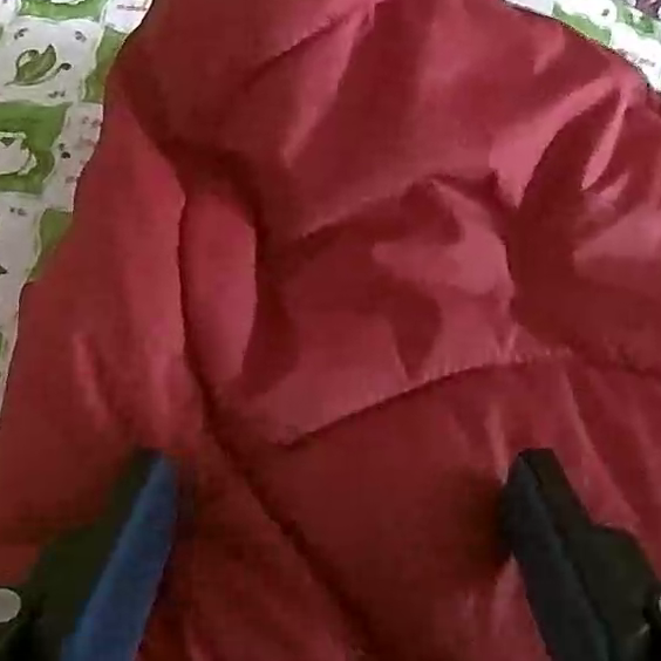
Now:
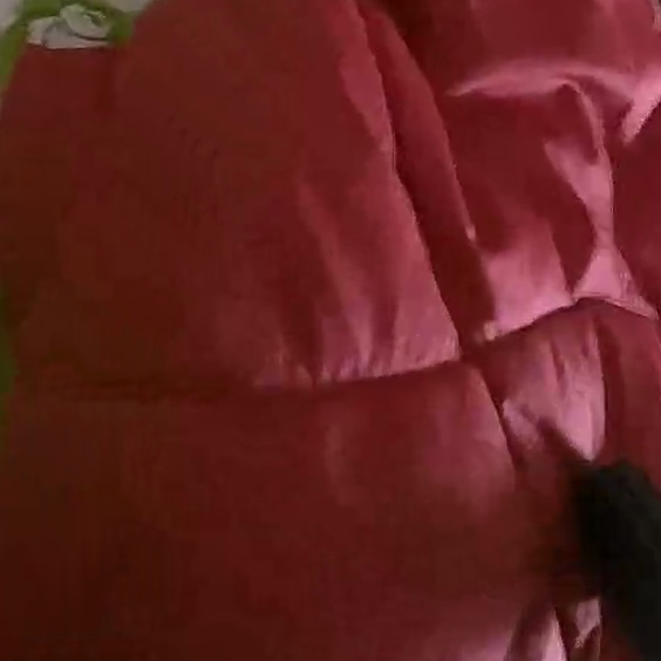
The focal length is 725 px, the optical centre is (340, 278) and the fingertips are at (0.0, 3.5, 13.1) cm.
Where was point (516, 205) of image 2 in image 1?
[333, 326]
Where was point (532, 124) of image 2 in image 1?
[363, 237]
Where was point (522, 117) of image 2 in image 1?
[348, 236]
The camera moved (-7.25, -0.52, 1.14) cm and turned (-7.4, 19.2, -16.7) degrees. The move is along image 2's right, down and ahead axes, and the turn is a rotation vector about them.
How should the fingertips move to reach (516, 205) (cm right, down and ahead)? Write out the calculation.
Match in image 1: (333, 326)
Lens distortion: small
Without the rotation = (333, 326) rotated by (7.4, -19.2, 16.7) degrees = (82, 191)
Parallax in x = 82 - 516 = -434 px
Pixels from centre = 82 - 340 = -258 px
Depth = (focal length * move right - pixels from centre * move ahead) / parallax = (725 * (-7.25) - (-258) * 1.14) / (-434) = (-5256.25 - (-294.12)) / (-434) = -4962.13 / (-434) = 11.4 cm
Right of the camera = (x - centre x) * depth / focal length = (516 - 340) * 11.4 / 725 = 2.8 cm
Down from the camera = (y - centre y) * depth / focal length = (205 - 278) * 11.4 / 725 = -1.1 cm
Offset = (right, down, depth) - fingertips = (2.8, -1.1, 11.4) - (0.0, 3.5, 13.1) = (2.8, -4.6, -1.7) cm
Between the fingers? no
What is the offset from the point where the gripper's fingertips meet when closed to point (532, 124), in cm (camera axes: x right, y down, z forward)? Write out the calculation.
Match in image 1: (363, 237)
Lens distortion: small
Without the rotation = (363, 237) rotated by (7.4, -19.2, 16.7) degrees = (141, 110)
Parallax in x = 141 - 532 = -391 px
Pixels from centre = 141 - 340 = -199 px
Depth = (focal length * move right - pixels from centre * move ahead) / parallax = (725 * (-7.25) - (-199) * 1.14) / (-391) = (-5256.25 - (-226.86)) / (-391) = -5029.39 / (-391) = 12.9 cm
Right of the camera ~ 3.6 cm
Down from the camera ~ -2.9 cm
Offset = (right, down, depth) - fingertips = (3.6, -2.9, 12.9) - (0.0, 3.5, 13.1) = (3.6, -6.4, -0.2) cm
Between the fingers? no
